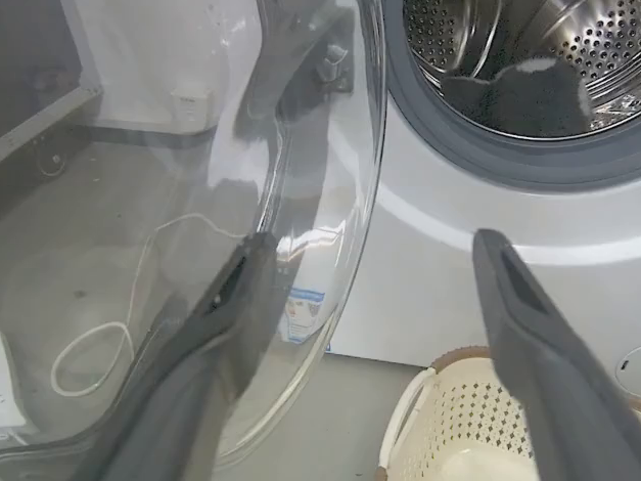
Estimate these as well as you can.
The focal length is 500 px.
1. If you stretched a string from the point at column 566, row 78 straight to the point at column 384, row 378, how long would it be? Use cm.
about 45.2 centimeters
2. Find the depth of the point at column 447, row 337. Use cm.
about 62.2 centimeters
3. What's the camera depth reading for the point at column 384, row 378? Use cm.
about 69.7 centimeters
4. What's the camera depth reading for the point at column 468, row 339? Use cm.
about 61.4 centimeters
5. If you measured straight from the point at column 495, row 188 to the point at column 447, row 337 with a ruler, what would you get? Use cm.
about 21.7 centimeters
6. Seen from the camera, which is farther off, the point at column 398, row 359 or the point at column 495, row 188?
the point at column 398, row 359
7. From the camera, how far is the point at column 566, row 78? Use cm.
about 53.8 centimeters
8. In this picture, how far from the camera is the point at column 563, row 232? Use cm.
about 49.8 centimeters
